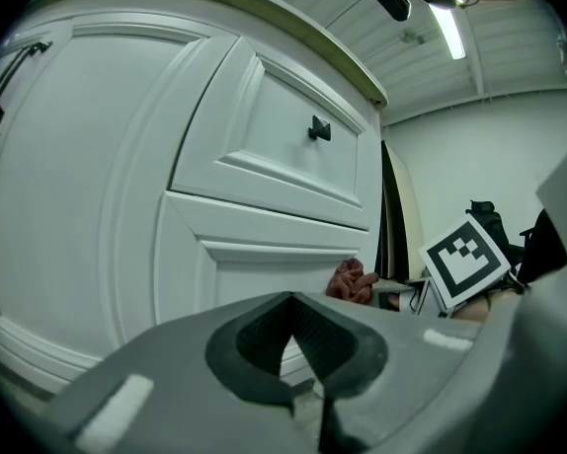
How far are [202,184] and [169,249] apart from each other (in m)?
0.059

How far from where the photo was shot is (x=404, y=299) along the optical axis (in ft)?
0.406

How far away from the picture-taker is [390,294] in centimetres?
14.0

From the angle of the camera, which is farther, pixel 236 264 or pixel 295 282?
pixel 295 282

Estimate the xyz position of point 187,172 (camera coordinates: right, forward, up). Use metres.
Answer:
(-0.080, 0.106, 0.044)

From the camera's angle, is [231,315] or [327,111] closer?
[231,315]

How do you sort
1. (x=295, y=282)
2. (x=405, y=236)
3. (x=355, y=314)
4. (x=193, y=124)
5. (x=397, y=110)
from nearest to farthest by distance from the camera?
(x=355, y=314), (x=193, y=124), (x=295, y=282), (x=405, y=236), (x=397, y=110)

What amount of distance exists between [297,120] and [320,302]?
0.663 feet

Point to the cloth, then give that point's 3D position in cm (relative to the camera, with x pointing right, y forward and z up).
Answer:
[352, 282], at (9.2, 18.4, -7.6)

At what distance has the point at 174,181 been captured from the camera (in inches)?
3.99

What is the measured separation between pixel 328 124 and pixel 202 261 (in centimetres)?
21.5

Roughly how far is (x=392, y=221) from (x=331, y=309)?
1.831 m

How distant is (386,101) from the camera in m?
0.248

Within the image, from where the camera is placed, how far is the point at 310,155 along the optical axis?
0.588 feet

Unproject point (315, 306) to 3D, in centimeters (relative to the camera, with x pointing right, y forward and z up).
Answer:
(2.0, 8.6, -5.0)

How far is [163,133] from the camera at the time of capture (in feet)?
0.299

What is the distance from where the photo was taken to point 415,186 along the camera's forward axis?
70.06 inches

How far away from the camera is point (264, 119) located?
142 mm
